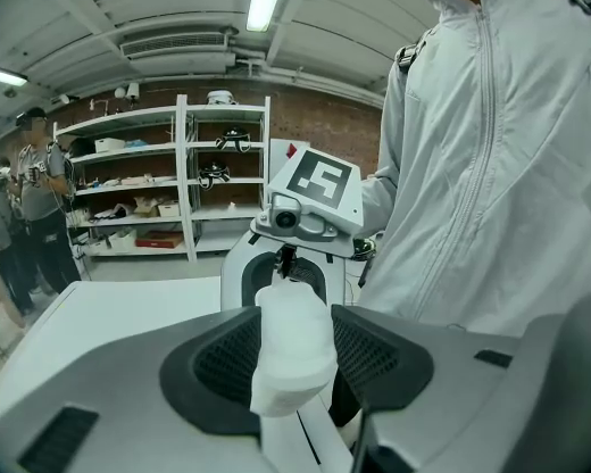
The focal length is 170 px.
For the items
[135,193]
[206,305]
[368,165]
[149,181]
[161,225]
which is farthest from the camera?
[368,165]

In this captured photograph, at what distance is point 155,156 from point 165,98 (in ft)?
3.023

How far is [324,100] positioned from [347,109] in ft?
1.695

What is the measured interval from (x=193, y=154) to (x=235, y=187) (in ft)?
2.693

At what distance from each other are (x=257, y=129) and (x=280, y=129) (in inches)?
16.31

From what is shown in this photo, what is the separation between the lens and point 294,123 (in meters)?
2.573

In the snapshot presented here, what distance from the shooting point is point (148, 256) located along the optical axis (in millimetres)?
2107

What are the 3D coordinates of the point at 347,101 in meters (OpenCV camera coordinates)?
(1.006, -2.577, 2.679)

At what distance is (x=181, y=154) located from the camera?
163.7 centimetres

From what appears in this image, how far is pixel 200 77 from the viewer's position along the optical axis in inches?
68.82

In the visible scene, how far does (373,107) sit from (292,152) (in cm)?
243.7

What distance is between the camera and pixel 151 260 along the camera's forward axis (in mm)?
2035

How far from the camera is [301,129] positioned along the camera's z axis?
2648 millimetres

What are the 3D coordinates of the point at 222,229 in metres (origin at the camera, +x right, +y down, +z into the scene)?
(-1.233, -0.114, 2.769)

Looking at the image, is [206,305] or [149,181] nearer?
[206,305]

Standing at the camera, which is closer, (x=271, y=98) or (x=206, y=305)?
(x=206, y=305)

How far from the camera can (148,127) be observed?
1.798m

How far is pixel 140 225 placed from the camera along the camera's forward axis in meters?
2.131

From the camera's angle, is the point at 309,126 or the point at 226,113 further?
the point at 309,126

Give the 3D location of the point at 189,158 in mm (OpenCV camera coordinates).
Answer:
(-1554, -1114, 2125)

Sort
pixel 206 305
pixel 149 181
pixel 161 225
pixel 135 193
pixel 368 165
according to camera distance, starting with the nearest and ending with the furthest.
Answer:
pixel 206 305
pixel 149 181
pixel 135 193
pixel 161 225
pixel 368 165

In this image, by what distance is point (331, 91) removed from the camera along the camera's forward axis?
7.647 ft

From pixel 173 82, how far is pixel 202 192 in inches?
72.44
